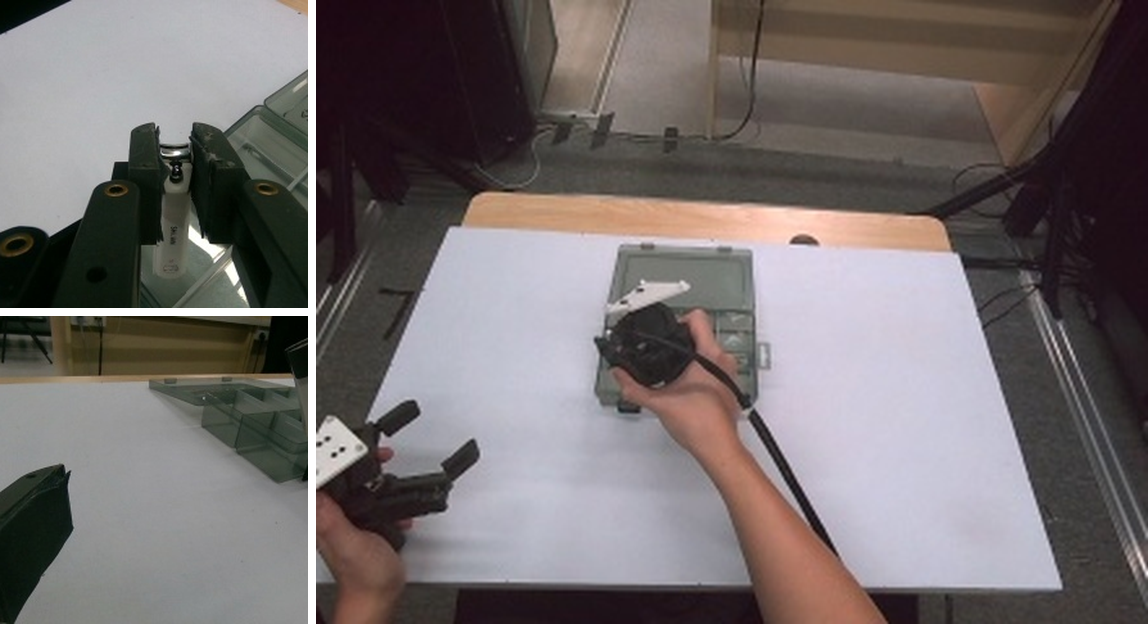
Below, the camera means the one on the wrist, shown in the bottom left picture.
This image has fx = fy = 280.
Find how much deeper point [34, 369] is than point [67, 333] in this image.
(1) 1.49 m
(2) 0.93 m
2
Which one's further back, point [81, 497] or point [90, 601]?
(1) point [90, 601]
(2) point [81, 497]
2
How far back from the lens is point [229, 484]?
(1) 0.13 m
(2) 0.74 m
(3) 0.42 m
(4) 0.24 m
4
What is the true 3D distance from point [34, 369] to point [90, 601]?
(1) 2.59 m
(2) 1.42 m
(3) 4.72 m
1
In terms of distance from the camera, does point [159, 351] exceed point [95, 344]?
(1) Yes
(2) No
1
